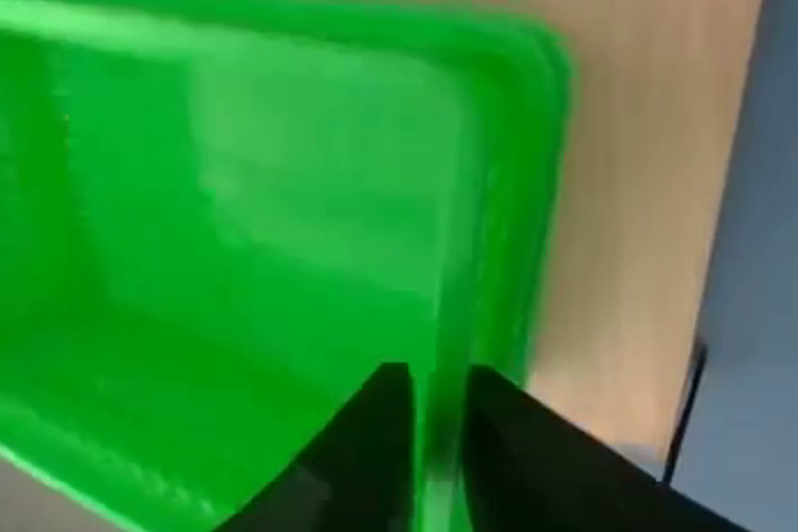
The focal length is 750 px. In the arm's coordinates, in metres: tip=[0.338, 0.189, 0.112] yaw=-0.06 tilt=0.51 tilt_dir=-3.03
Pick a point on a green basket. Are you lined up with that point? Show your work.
Green basket: pixel (157, 248)
Spot straight below the gripper: (565, 250)
Offset right in the picture: about -0.106 m
Offset up in the picture: about -0.013 m
Picture right, in the arm's axes = (cos(yaw), sin(yaw)) = (cos(-0.06), sin(-0.06)) = (0.998, -0.060)
Picture up, in the arm's axes = (-sin(yaw), cos(yaw)) = (0.060, 0.998)
Move = offset right * picture right + offset up * picture up = -0.106 * (0.998, -0.060) + (-0.013) * (0.060, 0.998) = (-0.107, -0.007) m
Target = tip + move = (0.338, 0.189) + (-0.107, -0.007) = (0.231, 0.182) m
Length of the move = sqrt((-0.107)^2 + (-0.007)^2) = 0.107 m
Lined up (within 0.02 m)? 0.107 >= 0.02, so no
